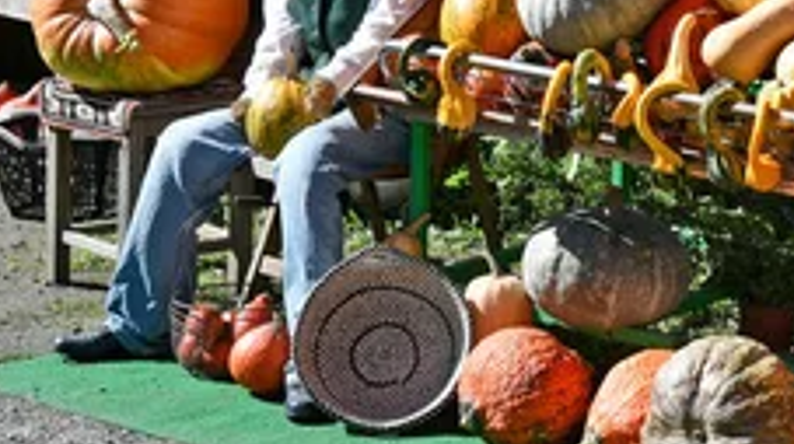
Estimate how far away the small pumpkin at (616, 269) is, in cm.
685.9
